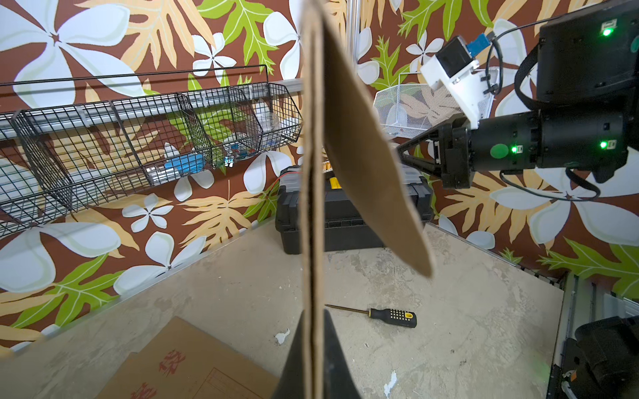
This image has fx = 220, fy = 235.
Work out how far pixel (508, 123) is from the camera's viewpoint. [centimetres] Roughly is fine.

23

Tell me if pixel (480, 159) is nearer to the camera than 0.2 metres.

no

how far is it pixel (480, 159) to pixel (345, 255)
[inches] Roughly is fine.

17

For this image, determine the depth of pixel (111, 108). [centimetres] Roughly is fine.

41

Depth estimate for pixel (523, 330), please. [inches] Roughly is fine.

18

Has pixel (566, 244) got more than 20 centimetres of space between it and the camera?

yes

